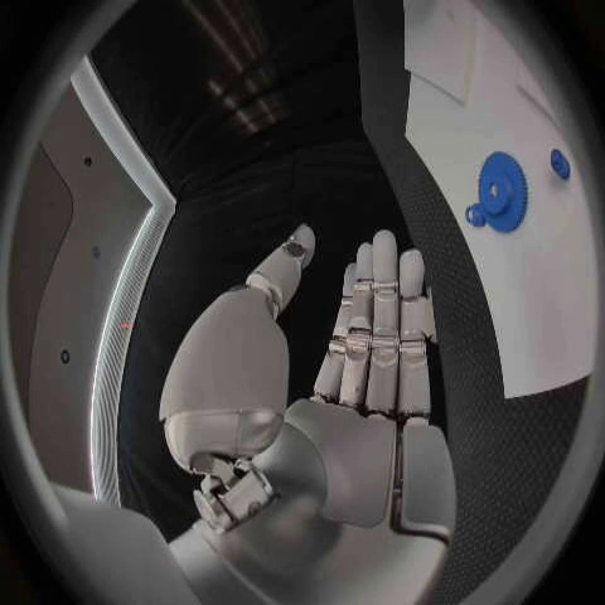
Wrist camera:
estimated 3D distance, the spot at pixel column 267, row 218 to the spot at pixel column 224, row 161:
0.812 meters
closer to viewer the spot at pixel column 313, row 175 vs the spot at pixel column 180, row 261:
the spot at pixel column 313, row 175
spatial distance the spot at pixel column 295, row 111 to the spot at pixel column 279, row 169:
0.354 meters
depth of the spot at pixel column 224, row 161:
1.229 meters
